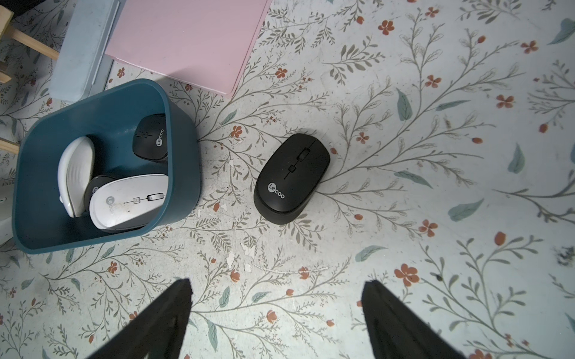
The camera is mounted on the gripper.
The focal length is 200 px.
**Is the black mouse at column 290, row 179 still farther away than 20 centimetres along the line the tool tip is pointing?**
No

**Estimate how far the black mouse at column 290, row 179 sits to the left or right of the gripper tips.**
1.1 centimetres right

